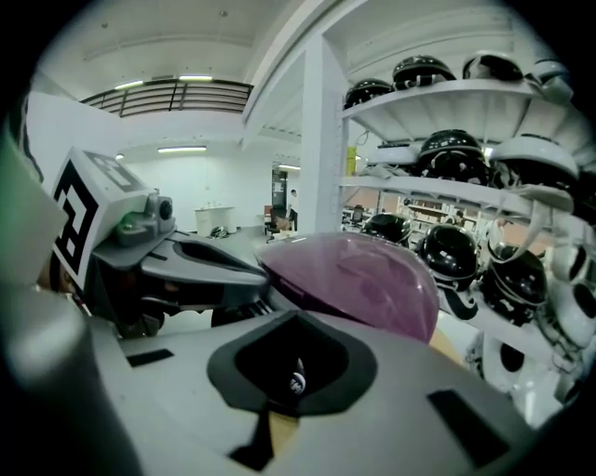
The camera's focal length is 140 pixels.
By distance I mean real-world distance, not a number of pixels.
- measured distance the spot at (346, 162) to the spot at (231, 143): 3.9 m
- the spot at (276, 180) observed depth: 4.4 m
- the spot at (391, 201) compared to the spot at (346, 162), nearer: The spot at (346, 162)
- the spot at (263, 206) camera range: 4.3 m
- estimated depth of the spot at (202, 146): 2.6 m
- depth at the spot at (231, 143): 3.2 m
